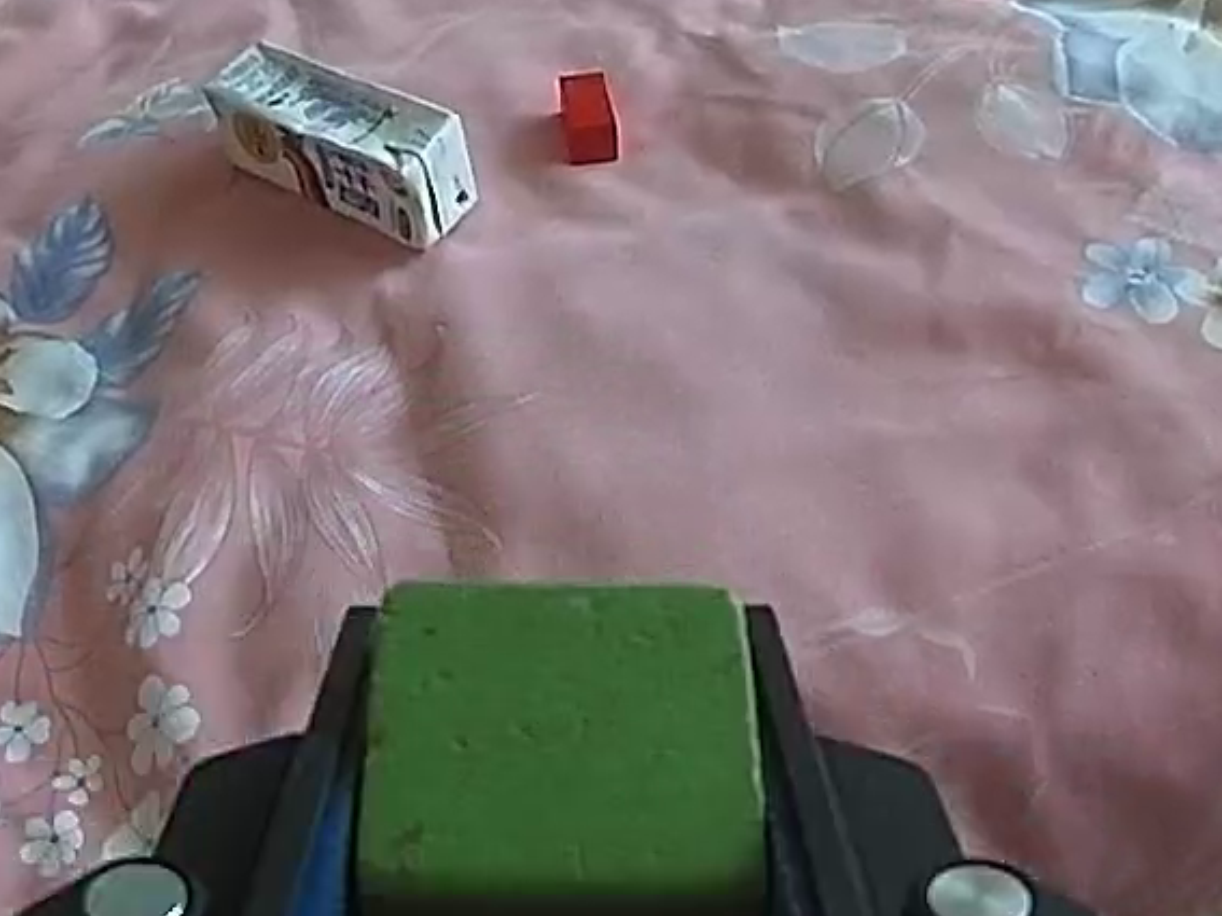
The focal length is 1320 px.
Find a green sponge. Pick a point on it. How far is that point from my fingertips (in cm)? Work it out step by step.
Where the fingertips would meet: pixel (568, 669), depth ≈ 13.1 cm
Green sponge: pixel (559, 794), depth ≈ 9.1 cm
Ahead = object depth - fingertip depth = 9.1 - 13.1 = -4.0 cm
Right of the fingertips ≈ -0.1 cm
Down from the fingertips ≈ -0.1 cm
Straight-line distance = √(ahead² + right² + down²) = √((-4.0)² + (-0.1)² + (-0.1)²) = 4.0 cm
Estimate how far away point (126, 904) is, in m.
0.076
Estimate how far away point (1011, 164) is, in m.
0.505
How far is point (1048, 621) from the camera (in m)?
0.375
